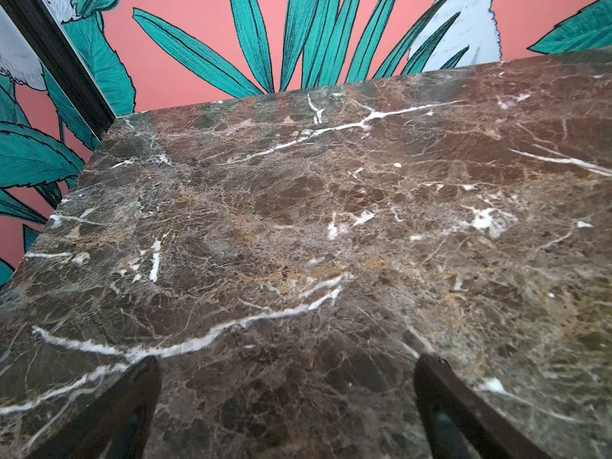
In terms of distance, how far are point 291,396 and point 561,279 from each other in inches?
7.28

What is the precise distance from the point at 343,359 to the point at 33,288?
0.819 ft

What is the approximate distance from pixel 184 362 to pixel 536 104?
0.407 m

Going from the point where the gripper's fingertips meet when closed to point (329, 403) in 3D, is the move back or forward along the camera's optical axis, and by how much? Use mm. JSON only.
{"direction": "forward", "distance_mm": 50}

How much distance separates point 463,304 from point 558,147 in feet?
0.626

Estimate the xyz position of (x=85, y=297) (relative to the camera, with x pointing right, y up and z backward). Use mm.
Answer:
(-172, -49, -189)

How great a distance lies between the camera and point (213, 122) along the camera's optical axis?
32.4cm

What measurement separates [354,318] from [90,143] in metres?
0.460

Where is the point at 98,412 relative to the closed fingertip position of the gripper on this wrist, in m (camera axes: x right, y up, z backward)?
(-0.046, 0.003, 0.030)

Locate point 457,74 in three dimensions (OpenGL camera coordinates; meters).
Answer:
(0.195, 0.189, -0.347)

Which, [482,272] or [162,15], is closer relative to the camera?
[482,272]

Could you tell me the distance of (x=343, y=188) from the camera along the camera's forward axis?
0.241 meters

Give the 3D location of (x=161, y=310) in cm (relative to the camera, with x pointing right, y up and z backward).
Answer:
(-10.5, -5.4, -18.0)

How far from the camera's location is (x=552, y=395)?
14.5 centimetres

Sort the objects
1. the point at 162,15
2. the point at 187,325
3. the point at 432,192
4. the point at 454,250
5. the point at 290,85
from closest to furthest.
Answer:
the point at 187,325 < the point at 454,250 < the point at 432,192 < the point at 162,15 < the point at 290,85

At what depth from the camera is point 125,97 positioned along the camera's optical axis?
1.229 ft

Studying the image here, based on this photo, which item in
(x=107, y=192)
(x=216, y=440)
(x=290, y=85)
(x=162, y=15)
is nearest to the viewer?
(x=216, y=440)

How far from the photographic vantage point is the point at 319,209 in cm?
22.7

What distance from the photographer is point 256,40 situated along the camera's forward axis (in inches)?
13.50

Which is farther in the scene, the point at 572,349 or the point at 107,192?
the point at 107,192

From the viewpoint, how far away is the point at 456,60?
0.394 metres

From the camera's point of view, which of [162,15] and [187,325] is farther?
[162,15]

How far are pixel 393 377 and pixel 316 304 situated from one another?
5.8cm

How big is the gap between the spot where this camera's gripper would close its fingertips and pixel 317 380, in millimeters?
67

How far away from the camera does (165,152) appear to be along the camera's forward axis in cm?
29.3

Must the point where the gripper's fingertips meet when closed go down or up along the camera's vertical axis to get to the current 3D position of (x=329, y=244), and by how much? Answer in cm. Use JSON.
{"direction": "up", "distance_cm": 3.7}

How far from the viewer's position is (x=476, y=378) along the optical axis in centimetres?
15.0
